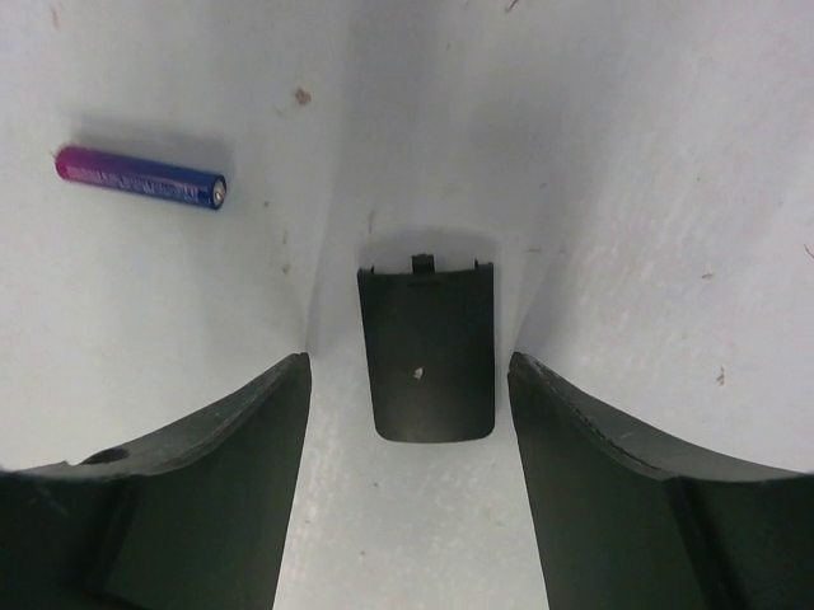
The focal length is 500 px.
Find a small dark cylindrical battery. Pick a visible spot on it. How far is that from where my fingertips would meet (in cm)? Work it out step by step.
Where the fingertips would meet: pixel (408, 364), depth: about 14.9 cm
Small dark cylindrical battery: pixel (97, 168), depth: about 13.1 cm
Forward = object depth - fingertip depth = 13.1 - 14.9 = -1.8 cm
Right of the fingertips: about -8.3 cm
Down from the fingertips: about -5.4 cm
Straight-line distance = sqrt(forward^2 + right^2 + down^2) = sqrt((-1.8)^2 + (-8.3)^2 + (-5.4)^2) = 10.1 cm
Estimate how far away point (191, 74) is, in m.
0.129
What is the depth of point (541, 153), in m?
0.129
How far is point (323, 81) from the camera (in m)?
0.127
